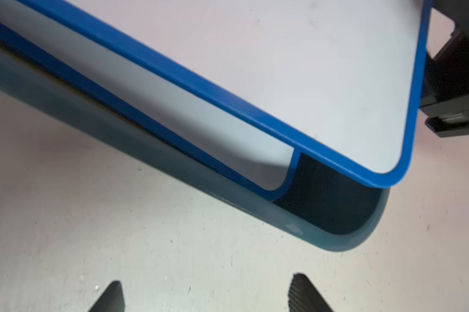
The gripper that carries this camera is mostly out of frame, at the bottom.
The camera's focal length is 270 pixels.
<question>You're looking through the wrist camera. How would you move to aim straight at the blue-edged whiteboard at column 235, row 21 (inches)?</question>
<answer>0.5 to the right, 3.2 up</answer>
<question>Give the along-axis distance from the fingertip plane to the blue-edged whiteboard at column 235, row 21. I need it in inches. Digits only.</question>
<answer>1.7</answer>
